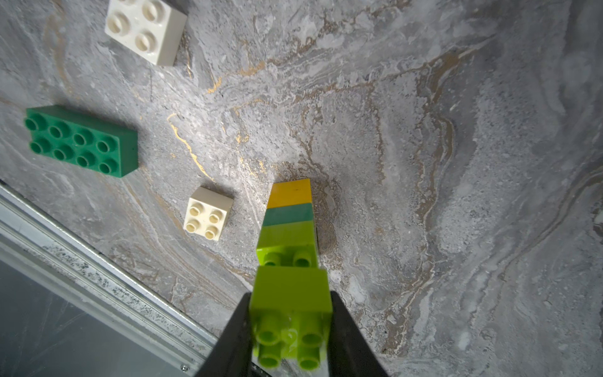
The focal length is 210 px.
the spot at (266, 226) z-depth: 0.128 m.
distance from the spot at (434, 30) to the spot at (362, 85): 0.052 m.
the spot at (410, 215) → the spot at (459, 290) length: 0.111 m.
camera-to-spot at (410, 215) distance: 0.189 m.
farther item, the spot at (459, 290) vs the spot at (434, 30): The spot at (459, 290).
3D dist the spot at (62, 140) to the spot at (266, 226): 0.160 m.
